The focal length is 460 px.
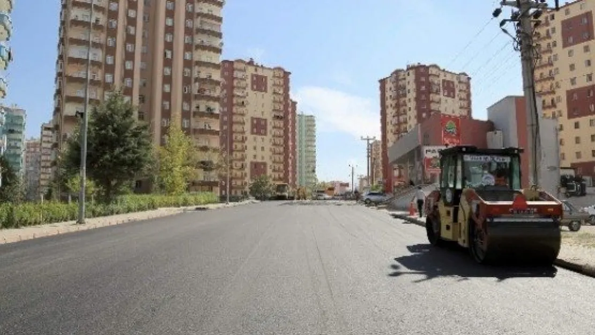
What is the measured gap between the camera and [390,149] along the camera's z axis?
7150 centimetres

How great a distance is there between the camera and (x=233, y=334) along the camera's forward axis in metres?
4.41

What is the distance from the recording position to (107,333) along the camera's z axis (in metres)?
4.42

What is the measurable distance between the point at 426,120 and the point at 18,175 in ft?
201

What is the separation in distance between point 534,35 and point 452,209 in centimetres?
707

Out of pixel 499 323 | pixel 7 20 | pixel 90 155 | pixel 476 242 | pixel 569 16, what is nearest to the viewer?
pixel 499 323

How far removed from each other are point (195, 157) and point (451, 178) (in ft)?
196

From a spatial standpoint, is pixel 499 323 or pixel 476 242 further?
pixel 476 242

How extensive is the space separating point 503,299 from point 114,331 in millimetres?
4763

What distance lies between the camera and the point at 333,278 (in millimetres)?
7410

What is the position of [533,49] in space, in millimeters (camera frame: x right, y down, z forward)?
(7110, -3567, 13961)

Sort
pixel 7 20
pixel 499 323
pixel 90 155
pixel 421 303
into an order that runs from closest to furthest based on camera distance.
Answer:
pixel 499 323, pixel 421 303, pixel 90 155, pixel 7 20

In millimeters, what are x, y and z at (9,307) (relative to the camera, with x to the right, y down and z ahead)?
(-3392, 1650, 5469)

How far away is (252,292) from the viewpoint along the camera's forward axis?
6.33 m

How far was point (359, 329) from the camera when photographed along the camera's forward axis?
4598mm

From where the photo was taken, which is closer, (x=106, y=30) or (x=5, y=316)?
(x=5, y=316)

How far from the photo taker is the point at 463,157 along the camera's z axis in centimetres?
1096

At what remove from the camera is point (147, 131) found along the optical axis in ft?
100

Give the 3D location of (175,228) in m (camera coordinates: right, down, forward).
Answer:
(-4.95, 2.45, 18.73)

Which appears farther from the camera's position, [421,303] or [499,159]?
[499,159]

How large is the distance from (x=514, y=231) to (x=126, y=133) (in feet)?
83.6

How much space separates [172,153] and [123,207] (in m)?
25.2

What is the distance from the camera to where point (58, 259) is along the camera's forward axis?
31.8 feet
